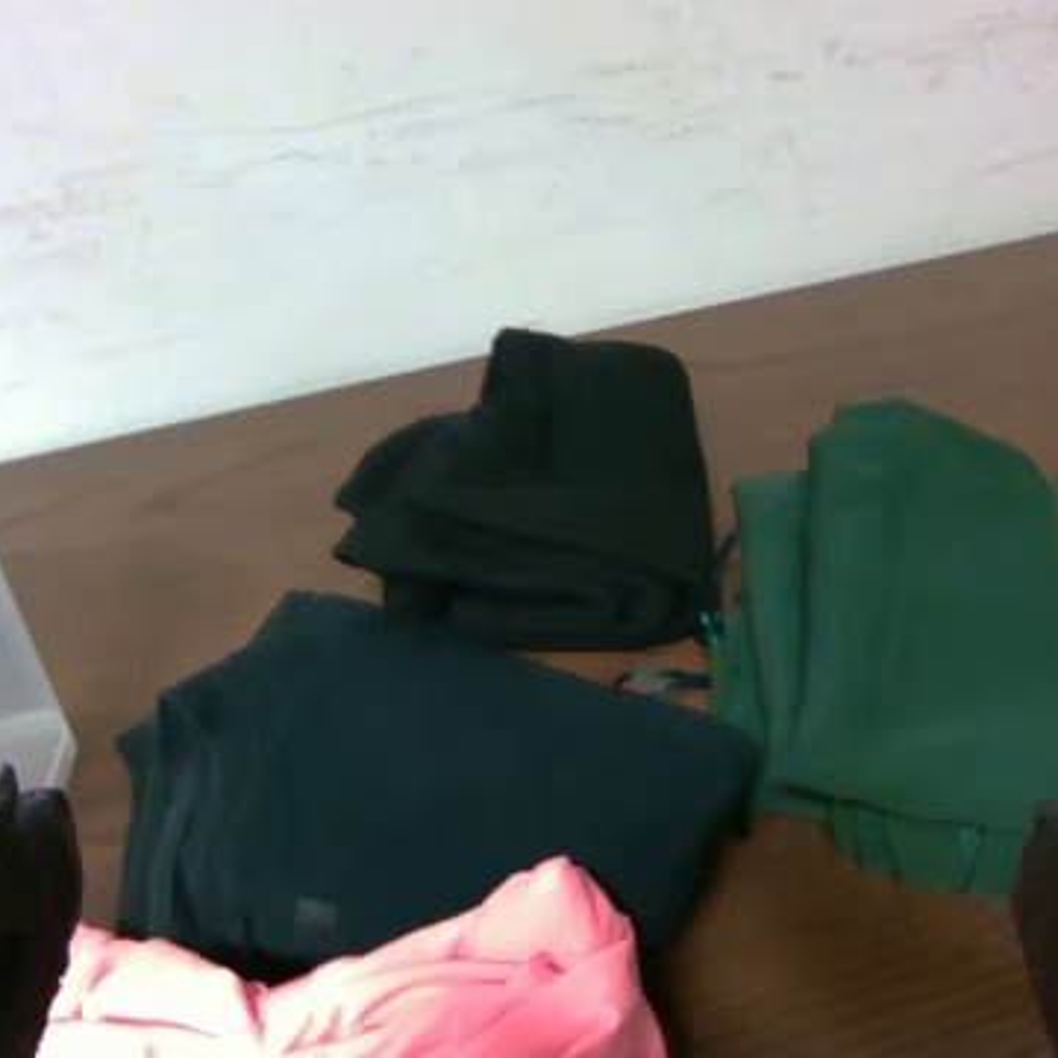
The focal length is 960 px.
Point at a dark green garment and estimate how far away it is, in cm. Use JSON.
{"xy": [959, 674], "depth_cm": 26.3}
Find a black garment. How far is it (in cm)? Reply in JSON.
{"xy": [530, 533], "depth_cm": 34.2}
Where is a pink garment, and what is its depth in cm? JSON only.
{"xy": [504, 983], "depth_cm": 20.7}
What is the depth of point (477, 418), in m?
0.41
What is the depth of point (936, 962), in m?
0.24
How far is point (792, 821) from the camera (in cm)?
28.8
